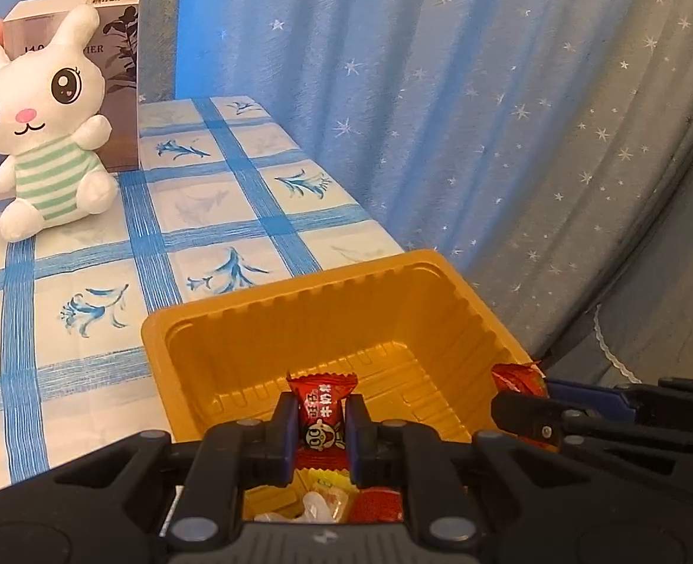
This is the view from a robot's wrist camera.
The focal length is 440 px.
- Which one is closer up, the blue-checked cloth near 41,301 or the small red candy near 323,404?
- the small red candy
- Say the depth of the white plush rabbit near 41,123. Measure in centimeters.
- 27.1 cm
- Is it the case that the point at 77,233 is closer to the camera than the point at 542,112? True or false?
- true
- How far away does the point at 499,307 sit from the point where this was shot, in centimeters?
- 123.1 cm
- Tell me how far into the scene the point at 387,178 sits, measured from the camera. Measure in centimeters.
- 75.5 cm
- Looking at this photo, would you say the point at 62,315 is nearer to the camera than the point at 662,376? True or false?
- true
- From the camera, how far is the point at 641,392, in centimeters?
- 15.9 cm
